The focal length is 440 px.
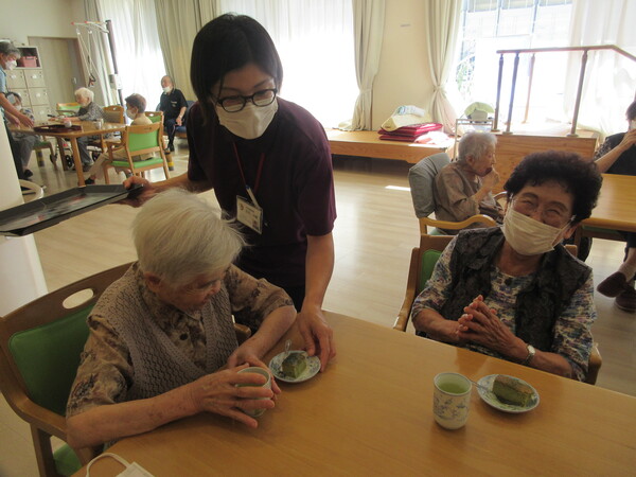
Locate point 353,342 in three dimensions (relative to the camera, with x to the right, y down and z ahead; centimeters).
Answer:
(10, 29, 123)

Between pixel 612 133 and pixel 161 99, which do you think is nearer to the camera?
pixel 612 133

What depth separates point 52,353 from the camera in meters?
1.22

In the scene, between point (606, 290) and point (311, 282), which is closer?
point (311, 282)

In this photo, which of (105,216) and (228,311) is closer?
(228,311)

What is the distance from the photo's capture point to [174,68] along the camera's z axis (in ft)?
31.0

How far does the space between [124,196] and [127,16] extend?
10.5 meters

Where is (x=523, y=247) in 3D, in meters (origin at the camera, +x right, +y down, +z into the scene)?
(0.63, 0.03, 1.37)

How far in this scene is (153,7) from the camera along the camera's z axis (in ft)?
30.9

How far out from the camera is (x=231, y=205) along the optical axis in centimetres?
153

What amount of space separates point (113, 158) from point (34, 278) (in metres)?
3.84

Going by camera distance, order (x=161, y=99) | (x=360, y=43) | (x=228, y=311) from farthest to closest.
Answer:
(x=161, y=99) → (x=360, y=43) → (x=228, y=311)

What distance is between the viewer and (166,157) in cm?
734

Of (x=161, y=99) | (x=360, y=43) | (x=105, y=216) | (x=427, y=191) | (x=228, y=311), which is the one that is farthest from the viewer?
(x=161, y=99)

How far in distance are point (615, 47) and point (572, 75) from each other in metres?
1.41

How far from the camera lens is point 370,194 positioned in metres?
5.59

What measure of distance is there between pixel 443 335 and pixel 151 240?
91cm

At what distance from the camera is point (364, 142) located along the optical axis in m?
6.48

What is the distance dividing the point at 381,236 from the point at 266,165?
292 cm

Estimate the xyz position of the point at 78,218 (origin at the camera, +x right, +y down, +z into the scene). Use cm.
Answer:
(-265, -22, 492)

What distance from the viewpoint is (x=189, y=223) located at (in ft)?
3.37

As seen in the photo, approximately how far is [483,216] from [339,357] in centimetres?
177

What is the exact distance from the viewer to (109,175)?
6.86 metres
